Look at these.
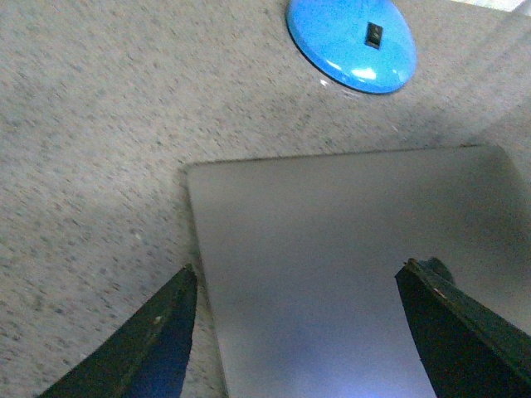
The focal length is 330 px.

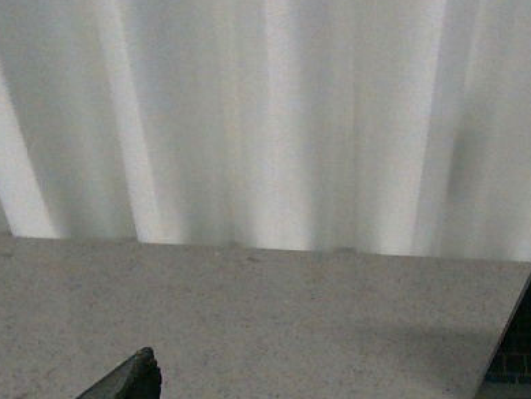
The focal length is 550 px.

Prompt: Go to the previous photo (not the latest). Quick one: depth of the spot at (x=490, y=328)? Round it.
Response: 7cm

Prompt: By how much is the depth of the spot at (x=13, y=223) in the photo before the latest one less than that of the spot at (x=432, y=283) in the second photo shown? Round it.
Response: 42cm

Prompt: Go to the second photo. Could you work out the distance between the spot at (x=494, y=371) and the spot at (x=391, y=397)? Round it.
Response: 9cm

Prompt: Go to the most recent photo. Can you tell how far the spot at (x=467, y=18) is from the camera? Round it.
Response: 52cm

